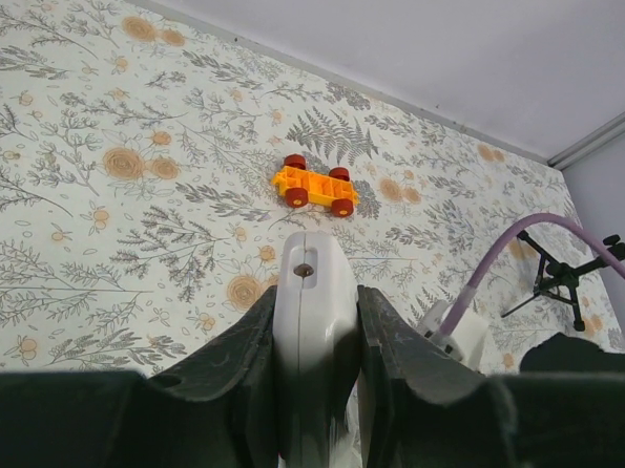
The real-world distance between the surface at (65, 209) and the surface at (401, 219) is approximately 41.3 cm.
The real-world distance between the surface at (359, 16) and the surface at (355, 346) is approximately 63.5 cm.
The real-world distance between the surface at (594, 120) and the surface at (546, 191) is approximately 17.1 cm.
As far as I can tell, the surface at (546, 191) is 88.7 cm from the camera.
